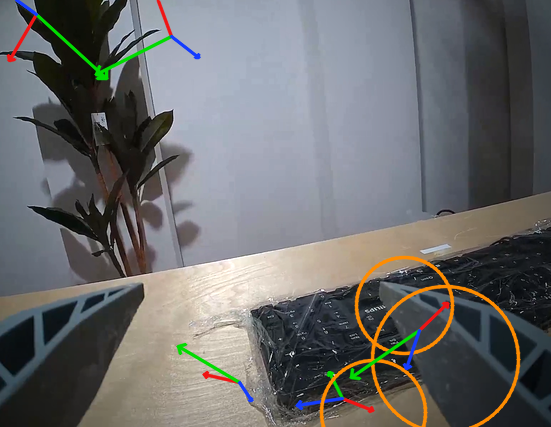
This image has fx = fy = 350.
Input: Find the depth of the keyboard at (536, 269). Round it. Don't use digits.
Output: thirty-three centimetres
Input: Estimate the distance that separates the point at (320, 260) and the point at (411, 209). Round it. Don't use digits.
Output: one hundred fifty-seven centimetres
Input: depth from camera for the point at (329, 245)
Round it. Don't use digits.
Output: fifty-three centimetres
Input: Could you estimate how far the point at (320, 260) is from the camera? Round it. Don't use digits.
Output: forty-eight centimetres
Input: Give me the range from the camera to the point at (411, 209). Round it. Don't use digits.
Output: one hundred eighty-nine centimetres
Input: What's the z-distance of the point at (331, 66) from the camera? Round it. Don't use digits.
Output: one hundred sixty-one centimetres
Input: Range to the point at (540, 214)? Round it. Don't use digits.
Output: fifty-three centimetres
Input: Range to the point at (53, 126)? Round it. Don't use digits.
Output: one hundred forty-two centimetres
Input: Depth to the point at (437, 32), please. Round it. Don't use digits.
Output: one hundred eighty-eight centimetres
